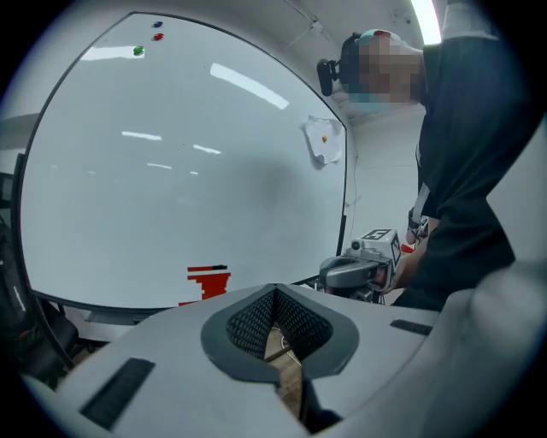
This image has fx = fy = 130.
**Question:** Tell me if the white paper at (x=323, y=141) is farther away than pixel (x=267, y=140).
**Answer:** Yep.

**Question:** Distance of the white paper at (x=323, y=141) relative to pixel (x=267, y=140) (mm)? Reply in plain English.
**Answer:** The actual distance between pixel (x=267, y=140) and the white paper at (x=323, y=141) is close to 290 mm.

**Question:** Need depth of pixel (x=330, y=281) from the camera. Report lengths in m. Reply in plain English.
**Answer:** Measured from the camera, pixel (x=330, y=281) is 0.165 m away.

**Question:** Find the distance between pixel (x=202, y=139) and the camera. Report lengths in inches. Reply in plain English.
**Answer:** Pixel (x=202, y=139) sits 9.2 in from the camera.

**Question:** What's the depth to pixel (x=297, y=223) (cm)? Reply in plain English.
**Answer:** Pixel (x=297, y=223) is at a depth of 42.8 cm.

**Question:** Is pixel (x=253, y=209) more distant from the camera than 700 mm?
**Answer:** Nope.

